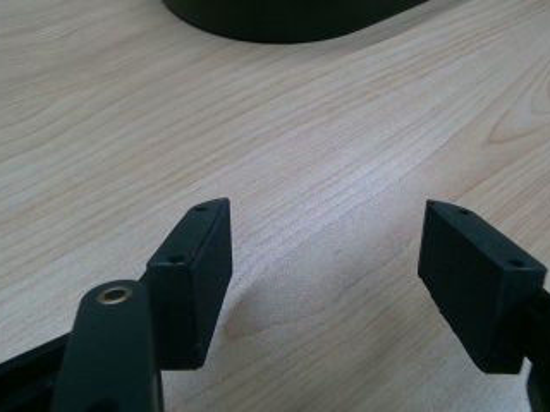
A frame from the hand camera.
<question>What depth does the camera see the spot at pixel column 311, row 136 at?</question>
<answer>154 mm.</answer>
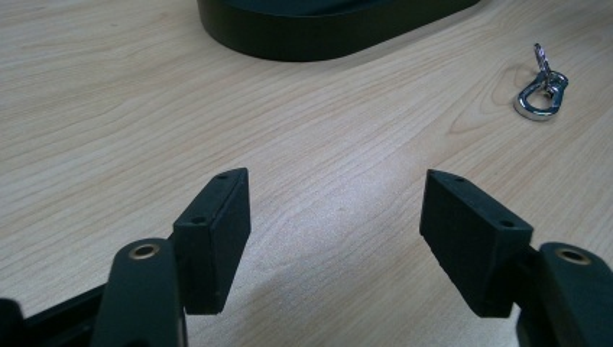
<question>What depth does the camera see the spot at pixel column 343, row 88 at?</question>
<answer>198 mm.</answer>
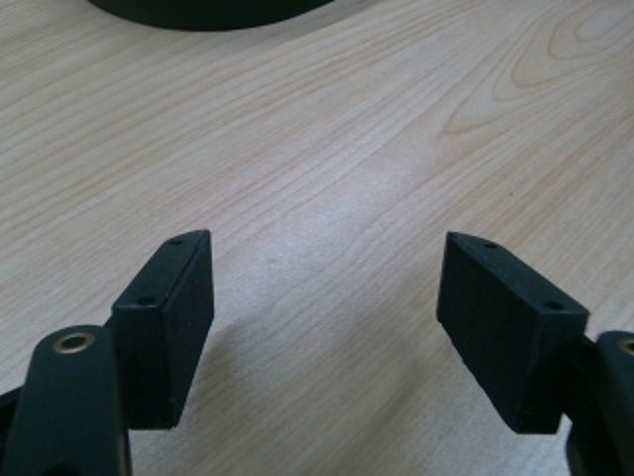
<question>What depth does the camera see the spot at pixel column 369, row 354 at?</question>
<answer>114 mm.</answer>
